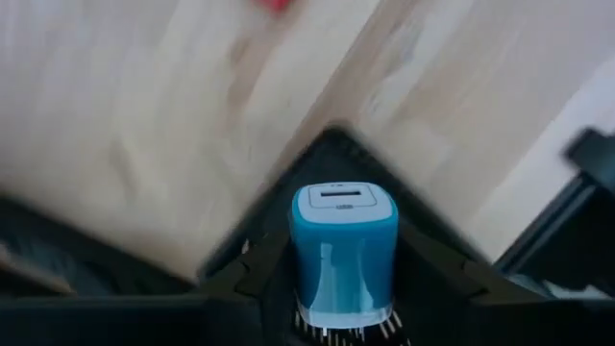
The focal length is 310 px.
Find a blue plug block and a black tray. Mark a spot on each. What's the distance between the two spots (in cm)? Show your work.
Blue plug block: pixel (343, 251), depth ≈ 7.9 cm
Black tray: pixel (331, 153), depth ≈ 19.7 cm
Offset across the image ≈ 3.4 cm
Depth offset = 19.7 - 7.9 = 11.8 cm
Straight-line distance = √(offset across the image² + depth offset²) = √(3.4² + 11.8²) = 12.3 cm
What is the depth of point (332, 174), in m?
0.198
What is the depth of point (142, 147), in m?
0.195
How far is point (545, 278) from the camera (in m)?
0.240
